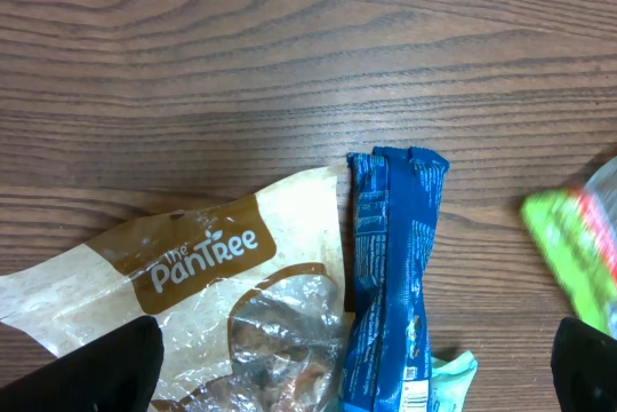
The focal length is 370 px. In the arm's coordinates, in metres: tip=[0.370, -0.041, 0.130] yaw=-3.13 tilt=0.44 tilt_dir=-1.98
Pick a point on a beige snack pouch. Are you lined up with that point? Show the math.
Beige snack pouch: pixel (227, 269)
Going straight down, the gripper lands at: (312, 258)
Error right in the picture ≈ -0.043 m
Error up in the picture ≈ -0.003 m
Picture right, in the arm's axes = (cos(yaw), sin(yaw)) = (cos(-3.13), sin(-3.13)) = (-1.000, -0.012)
Picture up, in the arm's axes = (-sin(yaw), cos(yaw)) = (0.012, -1.000)
Move = error right · picture right + error up · picture up = -0.043 · (-1.000, -0.012) + (-0.003) · (0.012, -1.000) = (0.043, 0.004) m
Target = tip + move = (0.370, -0.041) + (0.043, 0.004) = (0.413, -0.037) m
Distance to move = √(0.043² + 0.004²) = 0.043 m
Lined up (within 0.02 m)? 0.043 ≥ 0.02, so no
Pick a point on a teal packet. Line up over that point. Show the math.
Teal packet: pixel (454, 373)
Going straight down, the gripper lands at: (312, 258)
Error right in the picture ≈ 0.091 m
Error up in the picture ≈ -0.079 m
Picture right, in the arm's axes = (cos(yaw), sin(yaw)) = (cos(-3.13), sin(-3.13)) = (-1.000, -0.012)
Picture up, in the arm's axes = (-sin(yaw), cos(yaw)) = (0.012, -1.000)
Move = error right · picture right + error up · picture up = 0.091 · (-1.000, -0.012) + (-0.079) · (0.012, -1.000) = (-0.092, 0.078) m
Target = tip + move = (0.370, -0.041) + (-0.092, 0.078) = (0.278, 0.037) m
Distance to move = √((-0.092)² + 0.078²) = 0.121 m
Lined up before the move (within 0.02 m)? 0.121 ≥ 0.02, so no
